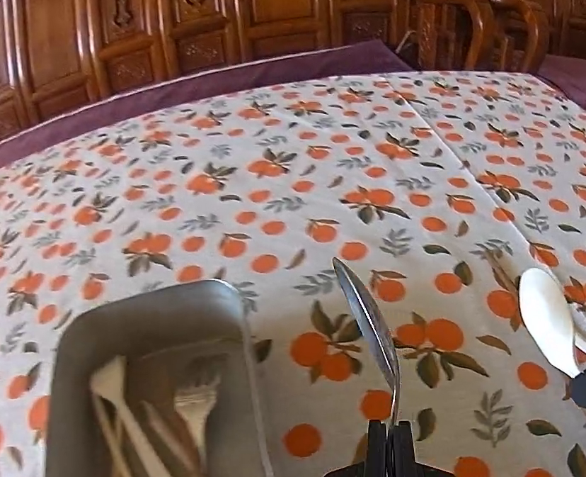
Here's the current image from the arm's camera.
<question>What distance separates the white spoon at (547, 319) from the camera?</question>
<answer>Close to 19.7 centimetres.</answer>
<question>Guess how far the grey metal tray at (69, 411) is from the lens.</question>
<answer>That's 21.8 centimetres.</answer>
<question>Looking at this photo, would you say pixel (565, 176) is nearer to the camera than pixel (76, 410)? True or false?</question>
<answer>False</answer>
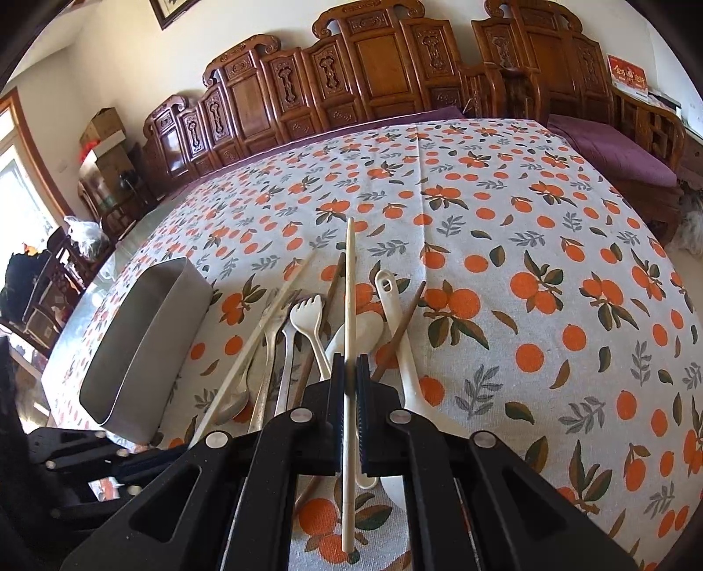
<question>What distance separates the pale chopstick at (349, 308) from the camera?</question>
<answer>Close to 15.0 centimetres.</answer>
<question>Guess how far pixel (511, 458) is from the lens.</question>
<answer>That's 5.6 centimetres.</answer>
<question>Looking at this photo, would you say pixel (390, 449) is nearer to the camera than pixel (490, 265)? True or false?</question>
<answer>True</answer>
